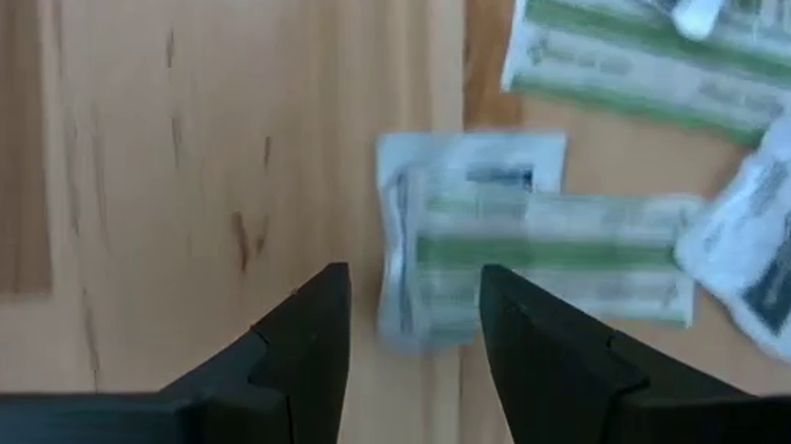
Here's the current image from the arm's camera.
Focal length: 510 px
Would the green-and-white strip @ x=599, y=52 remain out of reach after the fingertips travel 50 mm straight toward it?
Yes

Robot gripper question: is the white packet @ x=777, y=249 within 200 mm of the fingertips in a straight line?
Yes

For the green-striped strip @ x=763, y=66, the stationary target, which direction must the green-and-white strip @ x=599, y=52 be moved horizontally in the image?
Right

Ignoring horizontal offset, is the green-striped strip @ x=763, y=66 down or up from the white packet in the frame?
Up

